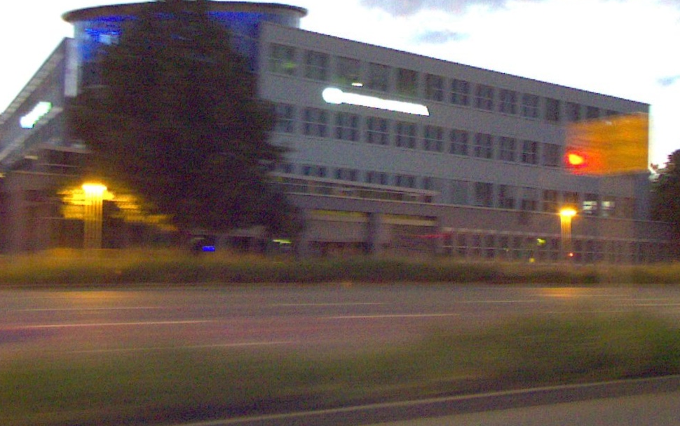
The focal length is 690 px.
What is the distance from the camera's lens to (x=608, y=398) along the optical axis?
7165 mm

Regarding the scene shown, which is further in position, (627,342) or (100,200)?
(100,200)

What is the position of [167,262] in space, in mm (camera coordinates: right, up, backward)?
(-5904, -1616, -23153)

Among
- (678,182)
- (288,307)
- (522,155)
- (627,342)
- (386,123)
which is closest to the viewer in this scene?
(627,342)

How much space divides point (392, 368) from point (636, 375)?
291cm

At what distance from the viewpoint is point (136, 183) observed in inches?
1042

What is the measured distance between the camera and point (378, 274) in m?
27.0

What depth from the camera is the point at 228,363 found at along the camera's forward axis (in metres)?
5.81

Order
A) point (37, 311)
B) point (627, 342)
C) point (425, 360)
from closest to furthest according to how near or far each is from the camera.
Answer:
point (425, 360) → point (627, 342) → point (37, 311)

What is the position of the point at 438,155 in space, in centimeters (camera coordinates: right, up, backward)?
(724, 406, -5250)

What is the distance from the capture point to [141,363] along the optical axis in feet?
18.2

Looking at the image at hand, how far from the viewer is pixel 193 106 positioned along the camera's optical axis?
3164 cm

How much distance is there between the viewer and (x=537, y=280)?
30.8 meters

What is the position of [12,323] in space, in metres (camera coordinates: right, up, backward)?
(-5.98, -1.93, -12.04)

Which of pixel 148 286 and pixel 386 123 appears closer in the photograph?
pixel 148 286

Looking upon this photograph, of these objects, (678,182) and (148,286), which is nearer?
(148,286)

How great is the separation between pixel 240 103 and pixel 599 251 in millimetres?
35641

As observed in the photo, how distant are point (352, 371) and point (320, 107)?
1618 inches

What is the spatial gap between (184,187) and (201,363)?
2400 centimetres

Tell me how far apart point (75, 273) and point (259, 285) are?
641 cm

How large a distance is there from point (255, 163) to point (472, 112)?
29.3 m

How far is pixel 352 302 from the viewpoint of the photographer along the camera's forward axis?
1866 cm

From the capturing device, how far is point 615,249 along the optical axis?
55630 millimetres
